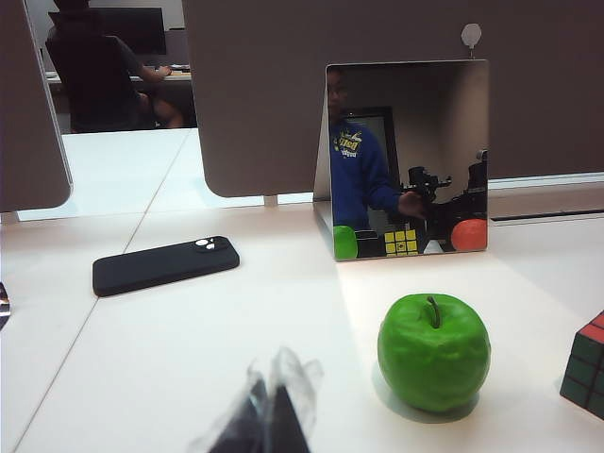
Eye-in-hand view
Pick the one farther from the gripper's fingertips: the cube @ (587, 364) or the black phone @ (165, 265)?
The black phone
Where the apple @ (433, 352) is the reference, is the cube @ (587, 364) right or left of it in the photo?
Right
To be placed on the black phone @ (165, 265), does the apple @ (433, 352) have to go down or up in the frame?
Up
Moving the gripper 230 mm ahead, are its fingertips carried past the apple @ (433, 352)?
Yes
